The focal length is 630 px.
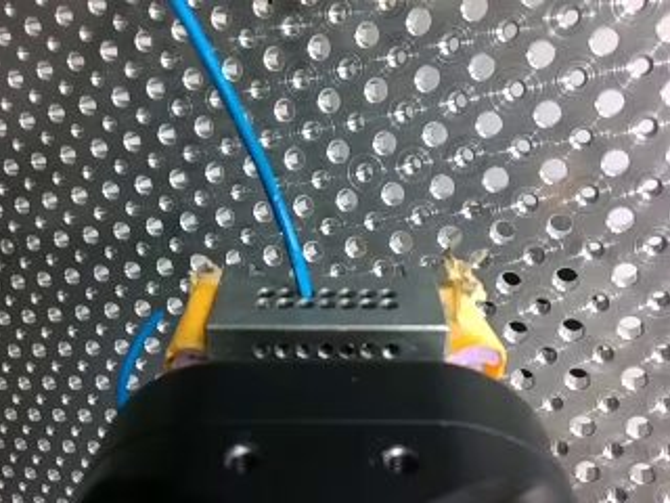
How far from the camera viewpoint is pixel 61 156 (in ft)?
1.031

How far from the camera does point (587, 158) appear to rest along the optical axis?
0.222 meters

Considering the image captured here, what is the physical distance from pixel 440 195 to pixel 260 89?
88 mm

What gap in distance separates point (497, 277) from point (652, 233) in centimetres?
5.5

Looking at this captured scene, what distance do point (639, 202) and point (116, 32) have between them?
228mm

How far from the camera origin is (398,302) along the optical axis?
4.29 inches

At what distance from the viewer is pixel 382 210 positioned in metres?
0.256

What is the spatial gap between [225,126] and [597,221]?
15.5cm

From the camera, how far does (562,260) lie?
0.233 metres

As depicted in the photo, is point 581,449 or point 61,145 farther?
point 61,145

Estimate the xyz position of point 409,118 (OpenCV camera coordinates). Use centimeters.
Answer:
(2.8, -5.1, 24.3)

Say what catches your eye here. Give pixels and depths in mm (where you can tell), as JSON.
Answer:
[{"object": "grey connector", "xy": [327, 304], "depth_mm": 109}, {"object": "blue cable", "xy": [254, 156]}]

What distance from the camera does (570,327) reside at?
239 mm

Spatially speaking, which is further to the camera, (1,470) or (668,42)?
(1,470)

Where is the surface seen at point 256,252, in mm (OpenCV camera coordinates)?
(-35, 0, 284)

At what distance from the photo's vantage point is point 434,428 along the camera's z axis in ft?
0.252

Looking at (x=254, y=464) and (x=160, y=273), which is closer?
(x=254, y=464)

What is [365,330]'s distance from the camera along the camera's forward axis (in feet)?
0.338
